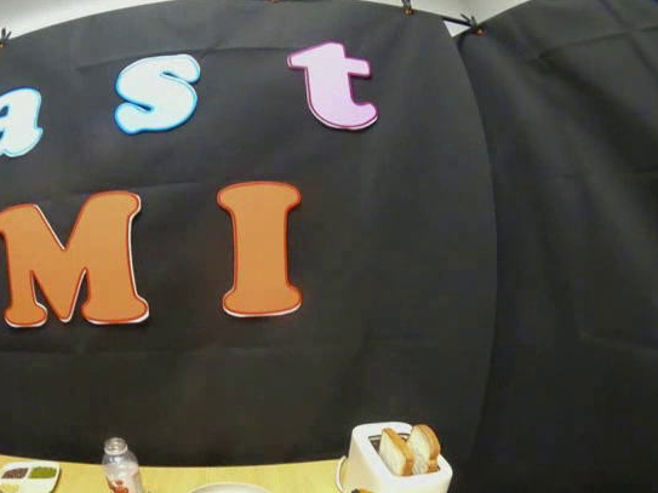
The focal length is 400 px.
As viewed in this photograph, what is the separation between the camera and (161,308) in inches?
28.95

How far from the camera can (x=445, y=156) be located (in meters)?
0.88

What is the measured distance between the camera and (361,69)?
0.85 meters

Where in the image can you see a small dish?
[27,477]

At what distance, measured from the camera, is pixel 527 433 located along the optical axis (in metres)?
0.70

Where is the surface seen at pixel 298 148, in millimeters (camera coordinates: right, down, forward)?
(-56, -240, 811)

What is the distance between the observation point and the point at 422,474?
1.471 feet

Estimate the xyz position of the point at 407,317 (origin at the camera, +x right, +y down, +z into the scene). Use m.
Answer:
(0.179, 0.173, 0.843)

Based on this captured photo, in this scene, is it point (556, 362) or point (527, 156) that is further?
point (527, 156)

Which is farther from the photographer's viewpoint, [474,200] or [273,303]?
[474,200]

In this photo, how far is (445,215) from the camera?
0.87 metres

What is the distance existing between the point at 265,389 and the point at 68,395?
47.1 cm

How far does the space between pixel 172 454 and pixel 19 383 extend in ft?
1.42

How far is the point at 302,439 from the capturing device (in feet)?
2.57

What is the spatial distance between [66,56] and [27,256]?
59.7 centimetres

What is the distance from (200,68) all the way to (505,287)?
0.89m

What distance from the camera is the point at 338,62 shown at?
84.4 cm

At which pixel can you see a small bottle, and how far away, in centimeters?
(121,471), 45.8 centimeters
